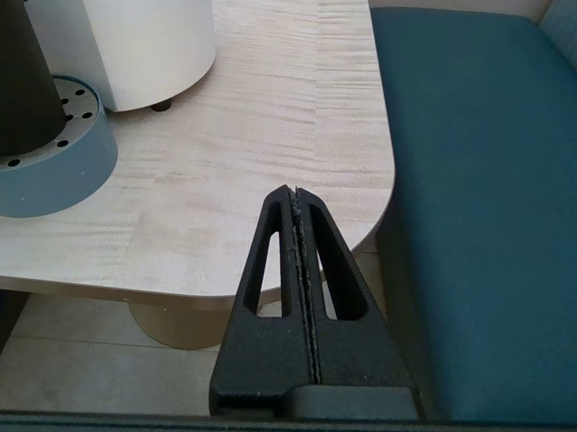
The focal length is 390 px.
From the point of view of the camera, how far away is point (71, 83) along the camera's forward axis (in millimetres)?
315

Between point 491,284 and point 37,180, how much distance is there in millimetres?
615

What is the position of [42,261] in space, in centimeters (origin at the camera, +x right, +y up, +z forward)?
(-17.8, -3.3, 26.4)

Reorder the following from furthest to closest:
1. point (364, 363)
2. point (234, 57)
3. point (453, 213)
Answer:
point (453, 213) > point (234, 57) > point (364, 363)

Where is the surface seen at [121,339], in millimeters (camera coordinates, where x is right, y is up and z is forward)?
(-456, -340, 1015)

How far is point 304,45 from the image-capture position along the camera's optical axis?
1.521 ft

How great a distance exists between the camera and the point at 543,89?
93.9 cm

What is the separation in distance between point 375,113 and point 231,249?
0.682 ft

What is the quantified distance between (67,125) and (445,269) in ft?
1.836

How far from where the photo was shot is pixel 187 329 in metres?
0.983

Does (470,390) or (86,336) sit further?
(86,336)

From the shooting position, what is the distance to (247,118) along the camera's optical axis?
373 mm

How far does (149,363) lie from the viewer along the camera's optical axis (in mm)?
981

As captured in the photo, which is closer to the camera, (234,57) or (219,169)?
(219,169)

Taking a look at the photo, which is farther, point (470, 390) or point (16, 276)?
point (470, 390)

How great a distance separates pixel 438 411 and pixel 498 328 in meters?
0.145

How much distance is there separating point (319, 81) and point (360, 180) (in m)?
0.148

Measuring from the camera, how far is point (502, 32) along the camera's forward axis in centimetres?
110.8

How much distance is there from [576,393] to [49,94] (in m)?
0.671

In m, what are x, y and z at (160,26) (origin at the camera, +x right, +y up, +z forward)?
(-0.107, 0.158, 0.314)

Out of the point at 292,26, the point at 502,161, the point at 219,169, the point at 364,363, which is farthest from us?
the point at 502,161

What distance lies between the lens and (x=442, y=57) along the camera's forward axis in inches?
40.20

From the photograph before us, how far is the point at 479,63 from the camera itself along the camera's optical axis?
39.62 inches
